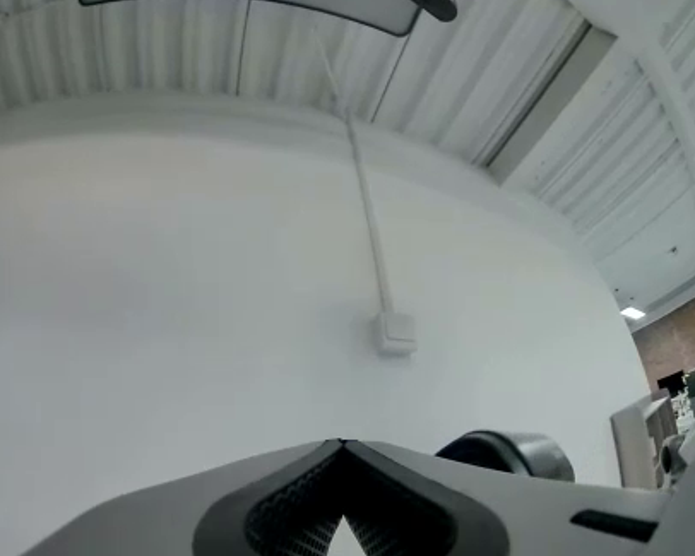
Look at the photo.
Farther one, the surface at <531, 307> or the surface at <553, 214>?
The surface at <553, 214>.
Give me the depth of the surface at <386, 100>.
Around 1.223 m.
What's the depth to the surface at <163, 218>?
Around 0.570 m.
